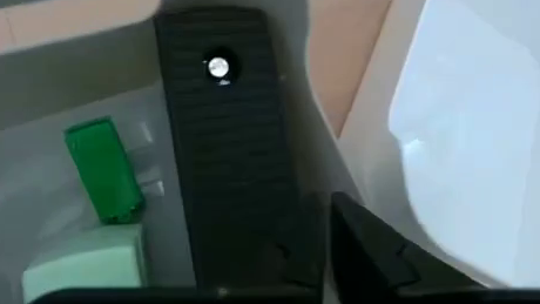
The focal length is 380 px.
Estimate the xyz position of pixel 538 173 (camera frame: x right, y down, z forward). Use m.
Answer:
(0.171, 0.014, 0.233)

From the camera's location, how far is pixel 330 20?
0.218 m

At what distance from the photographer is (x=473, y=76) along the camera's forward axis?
0.765 feet

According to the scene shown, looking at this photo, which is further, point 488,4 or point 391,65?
point 488,4

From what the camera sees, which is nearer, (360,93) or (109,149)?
(109,149)

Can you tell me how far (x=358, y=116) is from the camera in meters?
0.190

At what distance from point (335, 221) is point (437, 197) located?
142 millimetres

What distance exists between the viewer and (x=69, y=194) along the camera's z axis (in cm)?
15.5

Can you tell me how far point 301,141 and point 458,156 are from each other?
0.133 meters

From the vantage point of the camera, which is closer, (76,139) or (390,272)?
(390,272)

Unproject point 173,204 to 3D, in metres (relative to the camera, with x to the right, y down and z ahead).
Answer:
(-0.041, 0.022, 0.166)

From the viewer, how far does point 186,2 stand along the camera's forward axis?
11.8 centimetres

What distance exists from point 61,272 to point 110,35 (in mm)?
77

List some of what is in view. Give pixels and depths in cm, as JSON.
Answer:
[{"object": "black stapler", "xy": [225, 147], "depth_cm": 11.8}, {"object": "green stapler", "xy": [103, 167], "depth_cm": 14.1}]

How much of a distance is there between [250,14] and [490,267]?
0.627ft

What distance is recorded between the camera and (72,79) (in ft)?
0.464

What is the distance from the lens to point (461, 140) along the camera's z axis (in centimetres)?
22.2

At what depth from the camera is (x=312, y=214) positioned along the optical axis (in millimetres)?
90
